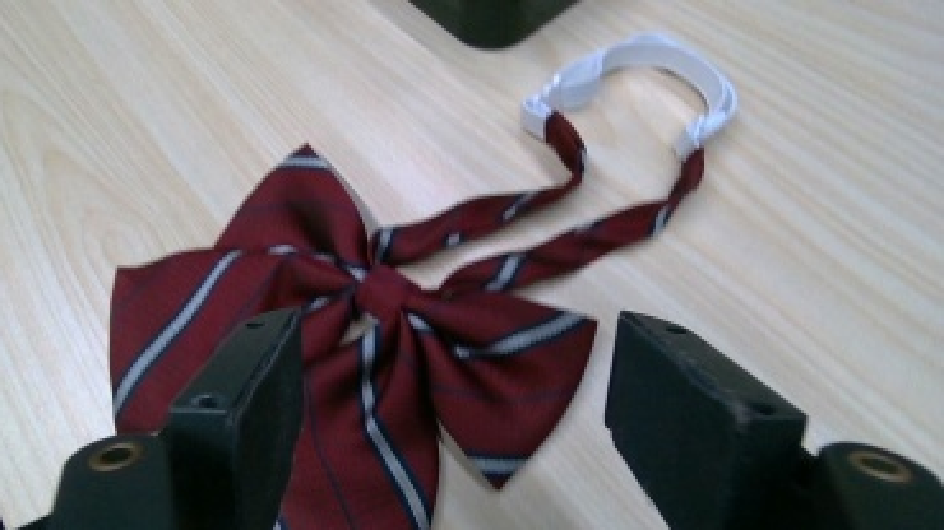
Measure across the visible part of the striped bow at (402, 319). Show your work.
Physical size ≈ 12.6 cm
Edges: (251, 196), (544, 435)
Size in pixels = √((544 − 251)² + (435 − 196)²) = 378 px
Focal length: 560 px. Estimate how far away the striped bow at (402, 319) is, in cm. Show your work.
Distance from the camera = focal length × physical size / size in pixels = 560 × 12.6 / 378 = 18.7 cm
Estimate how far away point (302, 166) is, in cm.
19.5
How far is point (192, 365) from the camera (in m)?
0.172
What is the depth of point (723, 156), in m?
0.200
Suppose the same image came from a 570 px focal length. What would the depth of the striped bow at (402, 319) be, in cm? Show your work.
Distance from the camera = focal length × physical size / size in pixels = 570 × 12.6 / 378 = 19.0 cm
